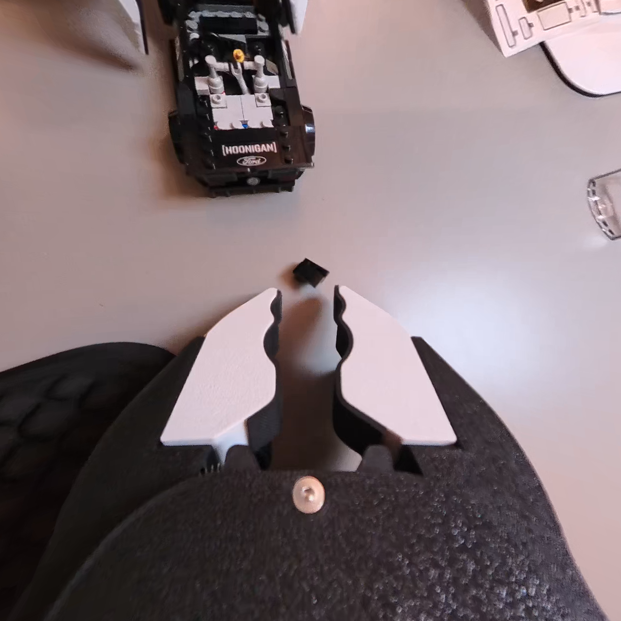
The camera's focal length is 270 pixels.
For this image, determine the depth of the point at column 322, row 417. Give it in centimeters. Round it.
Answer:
I'd say 14 cm.
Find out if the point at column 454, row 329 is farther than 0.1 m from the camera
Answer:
yes
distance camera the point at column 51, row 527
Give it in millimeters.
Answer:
Maybe 102 mm.
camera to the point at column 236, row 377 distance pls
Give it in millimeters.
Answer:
The point at column 236, row 377 sits about 79 mm away.
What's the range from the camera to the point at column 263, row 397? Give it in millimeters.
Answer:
About 72 mm.
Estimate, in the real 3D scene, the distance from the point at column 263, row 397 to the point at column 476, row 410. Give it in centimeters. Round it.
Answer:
About 6 cm apart.
